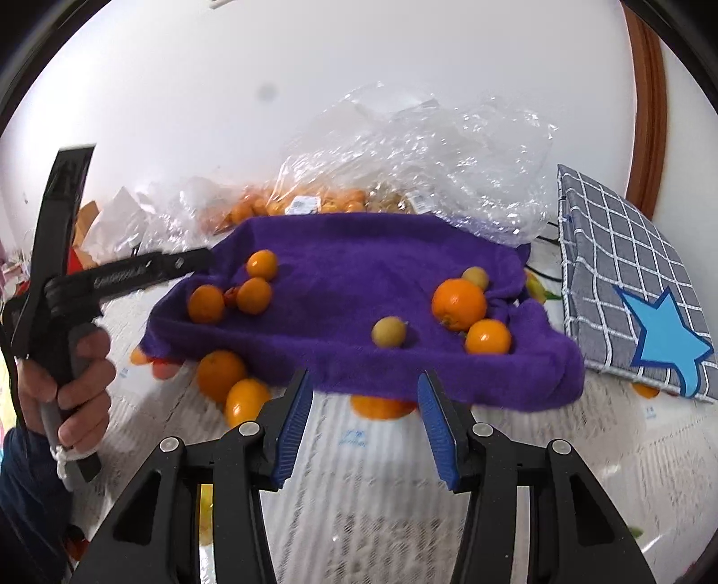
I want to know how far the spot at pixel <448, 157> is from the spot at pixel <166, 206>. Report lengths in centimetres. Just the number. 40.8
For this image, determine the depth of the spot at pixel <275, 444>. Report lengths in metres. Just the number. 0.071
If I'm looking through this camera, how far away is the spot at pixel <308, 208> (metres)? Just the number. 0.390
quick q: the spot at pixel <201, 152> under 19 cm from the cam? no
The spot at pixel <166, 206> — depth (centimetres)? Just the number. 31.7
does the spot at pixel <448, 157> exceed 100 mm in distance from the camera yes
